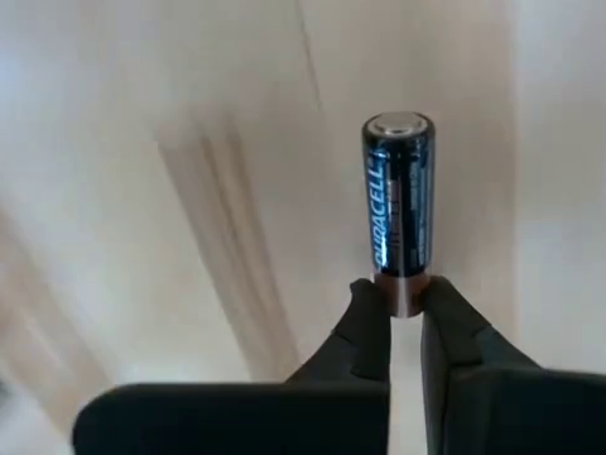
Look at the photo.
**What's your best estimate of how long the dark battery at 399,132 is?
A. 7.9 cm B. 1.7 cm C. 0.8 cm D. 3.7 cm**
D. 3.7 cm

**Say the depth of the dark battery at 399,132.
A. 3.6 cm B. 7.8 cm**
B. 7.8 cm

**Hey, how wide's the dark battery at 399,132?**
1.4 cm

